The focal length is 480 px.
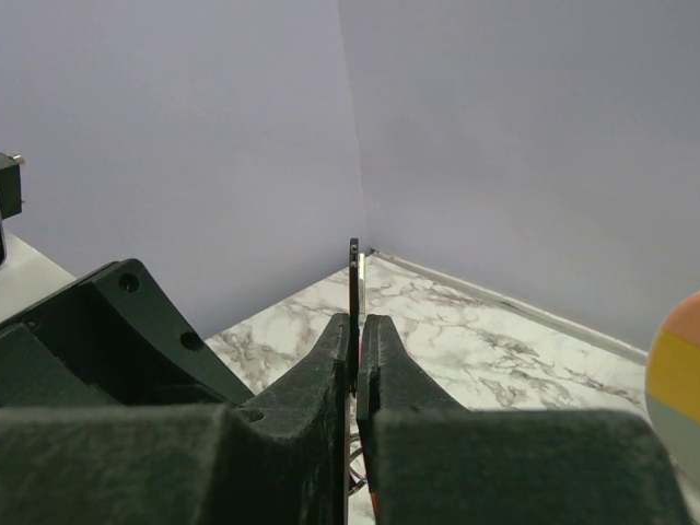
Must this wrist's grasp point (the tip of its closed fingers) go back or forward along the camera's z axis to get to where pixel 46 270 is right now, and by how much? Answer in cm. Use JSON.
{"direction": "forward", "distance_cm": 2.9}

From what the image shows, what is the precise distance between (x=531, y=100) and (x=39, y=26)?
0.625 m

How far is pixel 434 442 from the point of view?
0.032m

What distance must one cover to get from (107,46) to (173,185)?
0.202 metres

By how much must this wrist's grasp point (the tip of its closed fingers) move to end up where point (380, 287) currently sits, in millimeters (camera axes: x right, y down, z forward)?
(54, 27, 746)

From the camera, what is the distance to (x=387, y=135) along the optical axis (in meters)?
0.881

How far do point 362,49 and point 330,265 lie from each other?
422 millimetres

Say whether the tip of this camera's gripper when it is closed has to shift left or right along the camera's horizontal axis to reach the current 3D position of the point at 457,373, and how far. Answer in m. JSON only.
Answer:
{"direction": "right", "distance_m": 0.149}

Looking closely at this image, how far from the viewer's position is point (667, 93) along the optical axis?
0.504 m

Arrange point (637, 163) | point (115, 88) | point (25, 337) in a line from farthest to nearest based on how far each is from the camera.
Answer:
point (115, 88)
point (637, 163)
point (25, 337)

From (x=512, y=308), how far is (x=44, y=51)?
750 mm

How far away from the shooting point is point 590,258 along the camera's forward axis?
65.8cm

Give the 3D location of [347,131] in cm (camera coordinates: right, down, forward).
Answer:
(-0.4, -25.8, 94.1)

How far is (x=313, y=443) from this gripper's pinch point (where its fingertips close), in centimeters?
9.3

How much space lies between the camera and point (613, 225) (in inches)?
24.12

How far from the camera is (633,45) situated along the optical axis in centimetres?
51.2

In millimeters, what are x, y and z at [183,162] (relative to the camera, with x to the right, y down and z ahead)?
(-255, -154, 749)

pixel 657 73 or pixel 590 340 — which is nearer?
pixel 657 73

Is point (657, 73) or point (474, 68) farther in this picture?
point (474, 68)

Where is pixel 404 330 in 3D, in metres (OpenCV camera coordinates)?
(0.089, 0.111, 0.765)

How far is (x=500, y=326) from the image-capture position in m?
0.741

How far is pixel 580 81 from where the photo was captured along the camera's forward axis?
0.574 m

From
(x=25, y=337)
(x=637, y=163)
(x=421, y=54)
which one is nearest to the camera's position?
(x=25, y=337)

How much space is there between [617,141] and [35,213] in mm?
751

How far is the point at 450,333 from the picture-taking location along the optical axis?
2.446 ft

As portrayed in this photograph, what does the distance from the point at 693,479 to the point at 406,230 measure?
0.620m

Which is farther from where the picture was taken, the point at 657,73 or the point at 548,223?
the point at 548,223
